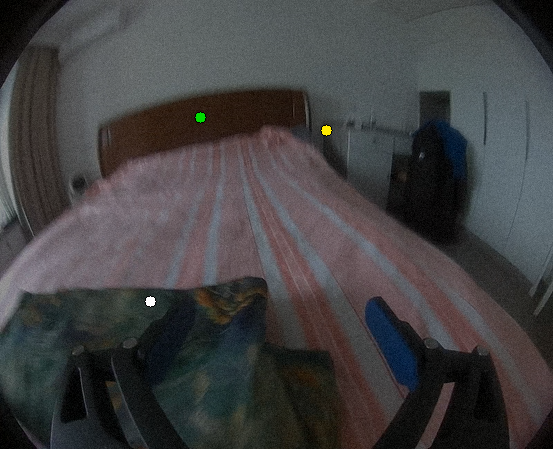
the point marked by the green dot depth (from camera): 53.9 inches
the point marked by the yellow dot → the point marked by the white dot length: 75.0 inches
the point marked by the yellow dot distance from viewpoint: 66.5 inches
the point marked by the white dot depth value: 8.6 inches
